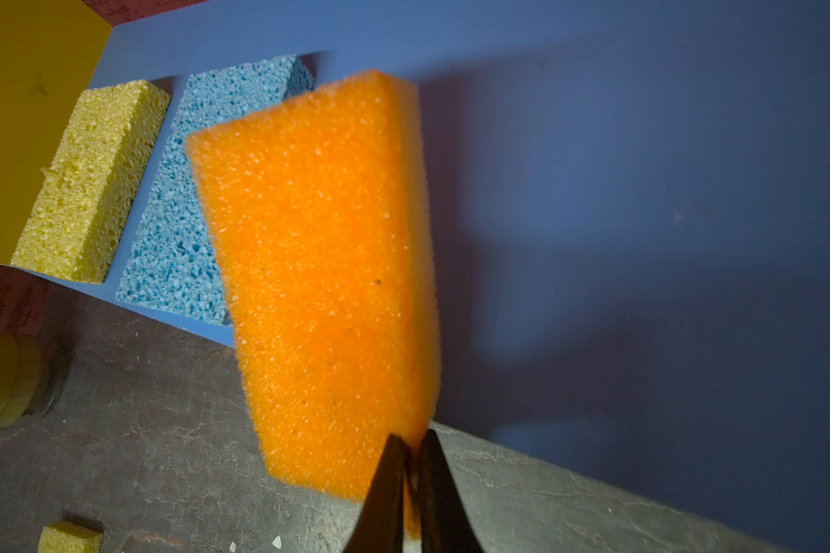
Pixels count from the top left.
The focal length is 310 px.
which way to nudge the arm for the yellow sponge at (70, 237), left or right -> Left.
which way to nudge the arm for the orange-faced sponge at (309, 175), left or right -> Left.
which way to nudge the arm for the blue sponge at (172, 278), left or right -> Left.
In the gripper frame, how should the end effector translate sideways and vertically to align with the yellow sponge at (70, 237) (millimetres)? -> You'd move 193 millimetres to the left and 23 millimetres up.
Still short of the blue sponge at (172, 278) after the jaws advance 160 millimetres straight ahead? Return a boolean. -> false
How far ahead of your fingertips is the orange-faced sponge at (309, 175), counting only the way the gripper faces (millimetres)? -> Roughly 25 millimetres ahead of the tips.
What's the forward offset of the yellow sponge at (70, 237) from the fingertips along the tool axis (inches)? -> 4.3 inches or so.
